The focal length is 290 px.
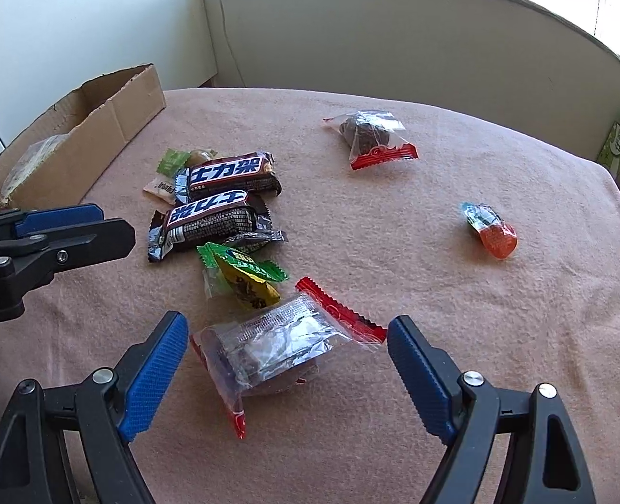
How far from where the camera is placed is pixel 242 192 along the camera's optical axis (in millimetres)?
184

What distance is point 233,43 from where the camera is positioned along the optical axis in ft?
2.037

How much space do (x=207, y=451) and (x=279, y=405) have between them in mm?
42

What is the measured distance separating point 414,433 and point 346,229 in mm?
127

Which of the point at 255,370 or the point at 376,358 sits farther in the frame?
the point at 376,358

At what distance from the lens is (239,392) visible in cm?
10.1

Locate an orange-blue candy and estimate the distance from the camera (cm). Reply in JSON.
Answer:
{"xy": [491, 229], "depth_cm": 16.0}

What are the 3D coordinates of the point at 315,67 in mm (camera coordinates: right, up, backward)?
(23, 461, -634)

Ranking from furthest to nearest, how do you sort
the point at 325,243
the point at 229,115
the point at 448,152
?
the point at 229,115
the point at 448,152
the point at 325,243

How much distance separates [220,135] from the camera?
0.854ft

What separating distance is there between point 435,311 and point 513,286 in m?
0.061

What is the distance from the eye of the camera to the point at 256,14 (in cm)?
54.7

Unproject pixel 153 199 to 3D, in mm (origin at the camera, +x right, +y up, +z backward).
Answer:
(-125, 42, -210)

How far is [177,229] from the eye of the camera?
168mm

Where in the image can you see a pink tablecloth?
(537,327)

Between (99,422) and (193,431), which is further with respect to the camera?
(193,431)

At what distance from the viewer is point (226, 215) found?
0.172 m

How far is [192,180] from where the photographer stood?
190 mm

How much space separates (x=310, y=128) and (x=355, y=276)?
16.3 cm
